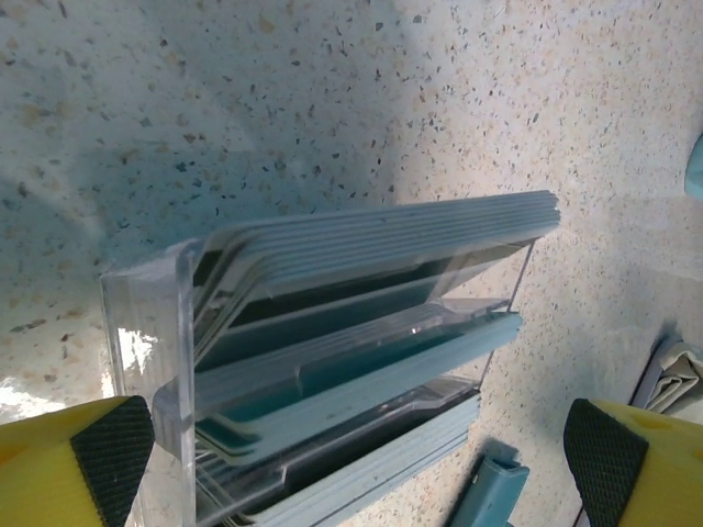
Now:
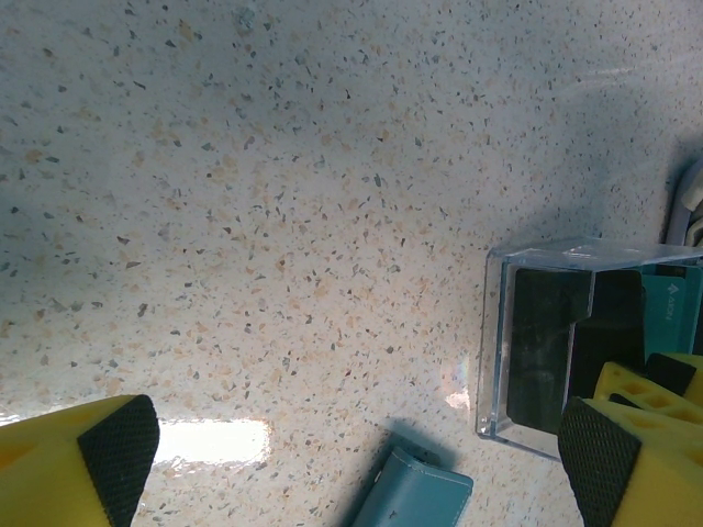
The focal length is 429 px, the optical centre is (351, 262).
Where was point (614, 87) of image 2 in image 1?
[650, 281]
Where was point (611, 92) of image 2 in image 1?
[648, 283]
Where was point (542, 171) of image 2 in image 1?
[608, 321]
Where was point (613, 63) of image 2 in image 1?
[654, 267]
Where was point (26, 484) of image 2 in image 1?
on the gripper
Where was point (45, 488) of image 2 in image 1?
on the gripper
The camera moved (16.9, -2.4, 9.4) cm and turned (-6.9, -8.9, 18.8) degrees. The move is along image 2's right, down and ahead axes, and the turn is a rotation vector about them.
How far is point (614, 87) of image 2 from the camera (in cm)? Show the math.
In image 1: (650, 281)
Lens distortion: small
Without the rotation = (650, 281) rotated by (6.9, 8.9, -18.8) degrees = (747, 105)
Disparity in x = 747 - 614 = 133 px
Pixels from centre = 747 - 351 = 396 px
Depth = (focal length × move right - pixels from centre × move ahead) / disparity = (429 × 16.9 - 396 × 9.4) / 133 = (7250.1 - 3722.4) / 133 = 3527.7 / 133 = 26.5 cm
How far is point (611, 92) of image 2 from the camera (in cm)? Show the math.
In image 1: (648, 283)
Lens distortion: small
Without the rotation = (648, 283) rotated by (6.9, 8.9, -18.8) degrees = (745, 108)
Disparity in x = 745 - 611 = 134 px
Pixels from centre = 745 - 351 = 394 px
Depth = (focal length × move right - pixels from centre × move ahead) / disparity = (429 × 16.9 - 394 × 9.4) / 134 = (7250.1 - 3703.6) / 134 = 3546.5 / 134 = 26.5 cm
